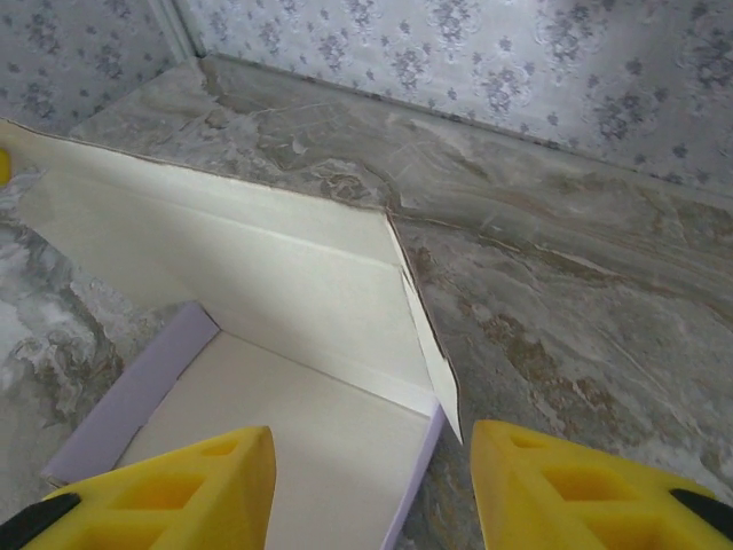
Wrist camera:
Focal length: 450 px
Pixel x=305, y=371 and the white floor located at x=286, y=435 sit about 4.8 centimetres from each other.
From the viewpoint of this photo, pixel x=290, y=136 is 52.2 centimetres away.
Of the white floor located at x=286, y=435 and pixel x=693, y=209, nearest the camera position is the white floor located at x=286, y=435.
Of pixel x=608, y=126 and pixel x=73, y=100, the one nearer the lens is pixel x=608, y=126.
Depth comparison of pixel x=305, y=371 and pixel x=385, y=186: the farther is pixel x=385, y=186.
